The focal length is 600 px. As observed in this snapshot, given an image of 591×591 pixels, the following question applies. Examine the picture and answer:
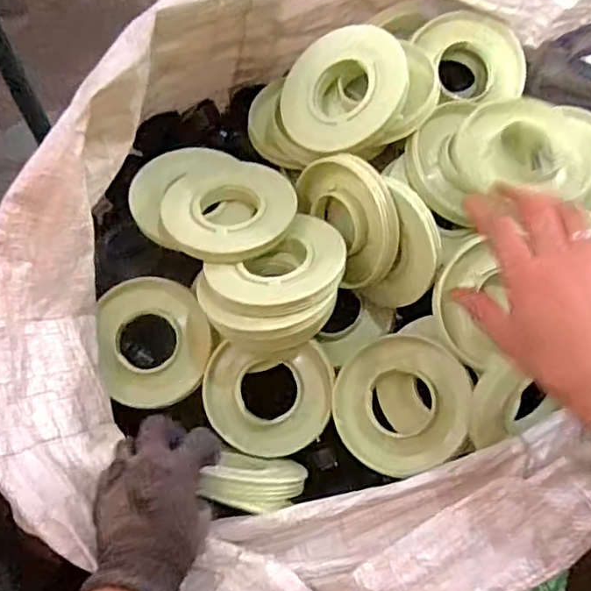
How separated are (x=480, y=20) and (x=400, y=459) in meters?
0.458

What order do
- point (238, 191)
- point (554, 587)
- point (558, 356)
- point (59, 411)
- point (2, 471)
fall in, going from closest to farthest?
point (558, 356), point (2, 471), point (59, 411), point (238, 191), point (554, 587)

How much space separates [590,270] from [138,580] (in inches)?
14.15

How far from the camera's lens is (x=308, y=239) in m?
0.570

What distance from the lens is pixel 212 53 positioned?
0.630 metres

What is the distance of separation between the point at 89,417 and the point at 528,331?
39.5cm

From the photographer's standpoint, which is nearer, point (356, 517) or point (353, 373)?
point (356, 517)

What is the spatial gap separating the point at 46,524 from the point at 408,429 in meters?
0.319

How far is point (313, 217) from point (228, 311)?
13.1 cm

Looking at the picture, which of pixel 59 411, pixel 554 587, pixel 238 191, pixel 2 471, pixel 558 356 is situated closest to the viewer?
pixel 558 356

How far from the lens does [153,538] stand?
0.415 meters

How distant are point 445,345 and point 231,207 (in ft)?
0.847

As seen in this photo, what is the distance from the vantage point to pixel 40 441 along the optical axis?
1.663 feet

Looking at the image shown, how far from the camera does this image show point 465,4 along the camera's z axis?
62.9cm

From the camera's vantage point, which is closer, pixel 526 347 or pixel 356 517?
pixel 526 347

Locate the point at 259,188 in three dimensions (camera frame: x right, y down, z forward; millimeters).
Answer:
(-36, -108, 604)

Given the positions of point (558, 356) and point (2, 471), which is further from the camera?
point (2, 471)

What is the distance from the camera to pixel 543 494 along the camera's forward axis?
1.445 feet

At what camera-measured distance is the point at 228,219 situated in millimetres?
631

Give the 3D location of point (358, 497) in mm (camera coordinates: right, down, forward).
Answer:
(53, 171, 506)

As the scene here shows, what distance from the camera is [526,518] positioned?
1.474ft

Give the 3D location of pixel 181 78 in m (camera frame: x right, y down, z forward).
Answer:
(-0.120, -0.230, 0.636)

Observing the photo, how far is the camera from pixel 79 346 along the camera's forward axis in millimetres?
575
